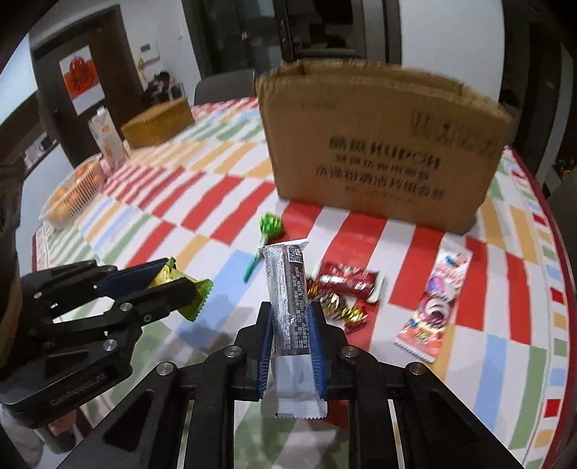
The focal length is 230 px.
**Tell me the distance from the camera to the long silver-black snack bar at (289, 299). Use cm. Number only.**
11

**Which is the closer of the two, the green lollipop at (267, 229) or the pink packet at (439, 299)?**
pink packet

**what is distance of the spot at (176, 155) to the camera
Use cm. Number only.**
46

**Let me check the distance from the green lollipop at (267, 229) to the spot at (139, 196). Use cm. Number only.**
31

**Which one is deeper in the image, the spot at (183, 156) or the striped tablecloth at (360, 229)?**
spot at (183, 156)

